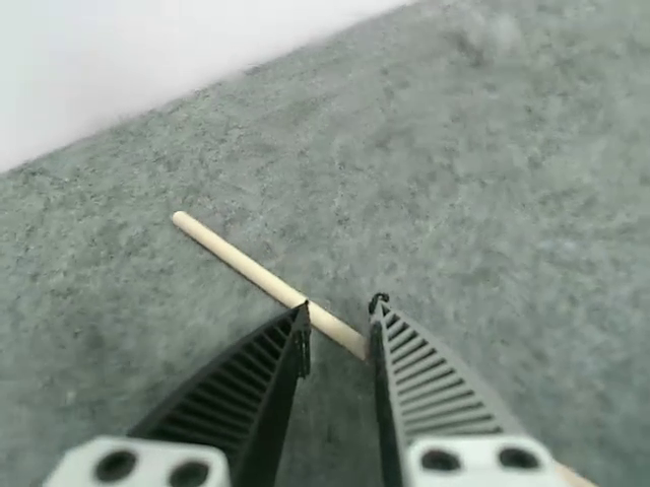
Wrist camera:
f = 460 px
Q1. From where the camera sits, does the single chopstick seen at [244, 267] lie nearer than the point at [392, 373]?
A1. no

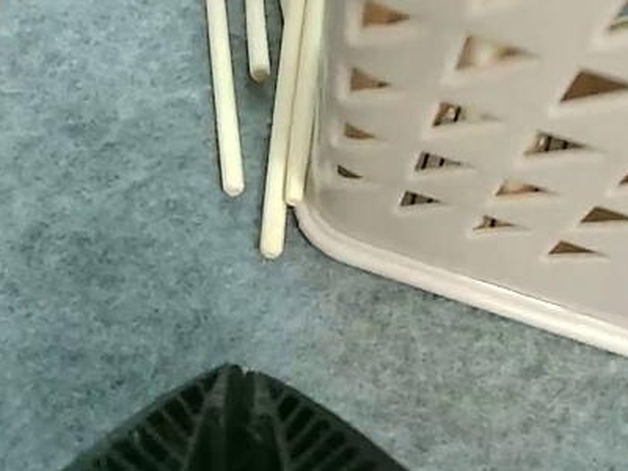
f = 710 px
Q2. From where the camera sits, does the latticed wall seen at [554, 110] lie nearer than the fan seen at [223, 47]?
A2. yes

